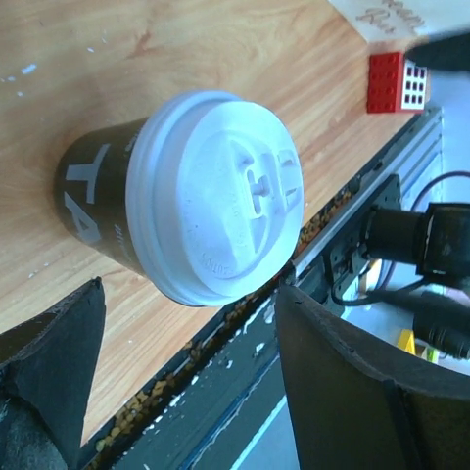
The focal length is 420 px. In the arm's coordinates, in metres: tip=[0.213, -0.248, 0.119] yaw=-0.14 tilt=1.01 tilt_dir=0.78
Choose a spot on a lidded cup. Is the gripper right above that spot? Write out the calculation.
Lidded cup: at (202, 196)
Going straight down, the gripper lands at: (166, 282)
Error right in the image ≈ 0.012 m
Error up in the image ≈ 0.032 m
Image right, in the arm's axes = (cos(yaw), sin(yaw)) = (cos(-0.14), sin(-0.14)) = (0.990, -0.140)
Image up, in the arm's axes = (-sin(yaw), cos(yaw)) = (0.140, 0.990)
Move = error right · image right + error up · image up = 0.012 · (0.990, -0.140) + 0.032 · (0.140, 0.990) = (0.016, 0.030) m
New position = tip + move = (0.213, -0.248) + (0.016, 0.030) = (0.229, -0.218) m
Distance to move = √(0.016² + 0.030²) = 0.034 m
Lined up (within 0.02 m)? 0.034 ≥ 0.02, so no
